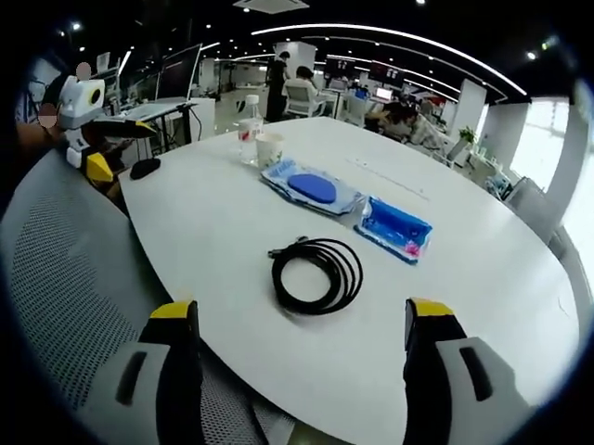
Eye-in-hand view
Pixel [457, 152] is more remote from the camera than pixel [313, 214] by 60 in.
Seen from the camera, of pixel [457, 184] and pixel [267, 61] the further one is pixel [267, 61].
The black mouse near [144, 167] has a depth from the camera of 16 in.
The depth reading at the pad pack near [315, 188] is 16 in.
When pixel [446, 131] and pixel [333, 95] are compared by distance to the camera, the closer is pixel [333, 95].
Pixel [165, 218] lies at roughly 12 in from the camera.
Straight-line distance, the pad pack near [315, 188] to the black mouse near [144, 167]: 19 in.
